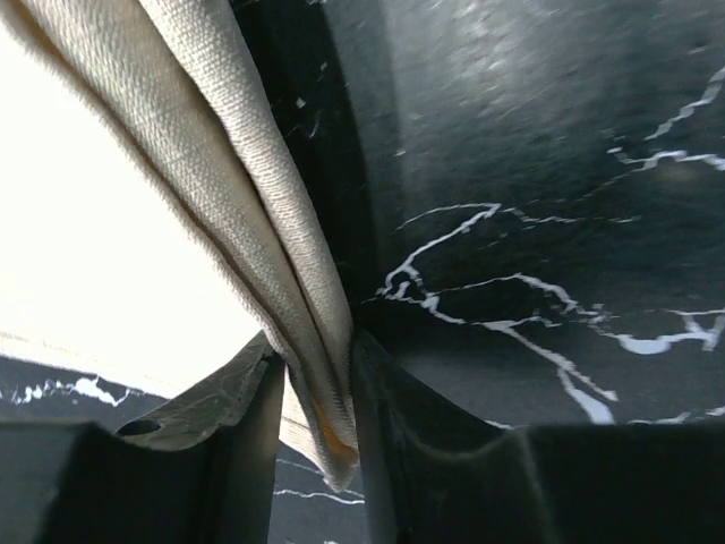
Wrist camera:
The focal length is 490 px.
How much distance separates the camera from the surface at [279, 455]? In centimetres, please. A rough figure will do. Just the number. 19
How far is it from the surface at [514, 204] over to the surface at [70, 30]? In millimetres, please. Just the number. 113
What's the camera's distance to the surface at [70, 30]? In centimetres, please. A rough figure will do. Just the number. 11
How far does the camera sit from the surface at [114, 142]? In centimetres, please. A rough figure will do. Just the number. 13
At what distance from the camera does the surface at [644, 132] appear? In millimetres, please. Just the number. 102
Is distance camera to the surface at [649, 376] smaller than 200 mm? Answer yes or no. yes
